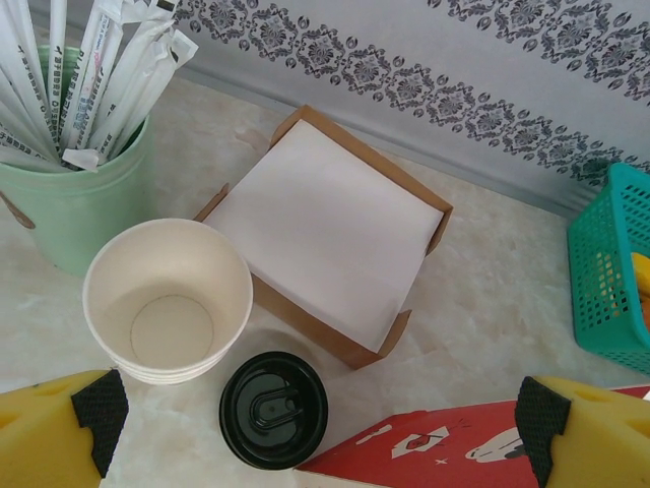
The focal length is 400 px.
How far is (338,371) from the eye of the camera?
38.9 cm

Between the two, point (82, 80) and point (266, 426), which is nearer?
point (82, 80)

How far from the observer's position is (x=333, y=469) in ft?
0.929

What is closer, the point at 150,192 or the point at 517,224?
the point at 150,192

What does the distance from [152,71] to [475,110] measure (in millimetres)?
418

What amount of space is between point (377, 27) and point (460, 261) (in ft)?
0.952

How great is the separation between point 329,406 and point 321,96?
38.3cm

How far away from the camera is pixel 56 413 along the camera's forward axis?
72 mm

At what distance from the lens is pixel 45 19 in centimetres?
46.8

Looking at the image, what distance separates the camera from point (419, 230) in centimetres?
44.6

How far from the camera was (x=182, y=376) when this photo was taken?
0.730ft

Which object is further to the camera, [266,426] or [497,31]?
[497,31]

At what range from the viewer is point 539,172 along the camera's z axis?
589 millimetres

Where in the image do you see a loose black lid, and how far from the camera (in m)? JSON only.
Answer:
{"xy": [274, 409], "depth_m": 0.337}

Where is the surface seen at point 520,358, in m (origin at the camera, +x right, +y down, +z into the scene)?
(0.236, 0.129, 0.463)

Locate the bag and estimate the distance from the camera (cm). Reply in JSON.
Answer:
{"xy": [437, 452], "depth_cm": 22.3}

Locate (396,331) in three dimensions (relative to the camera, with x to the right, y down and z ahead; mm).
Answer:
(73, 78, 371)

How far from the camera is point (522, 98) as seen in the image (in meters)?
0.490

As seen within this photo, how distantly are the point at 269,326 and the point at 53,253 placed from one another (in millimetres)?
193
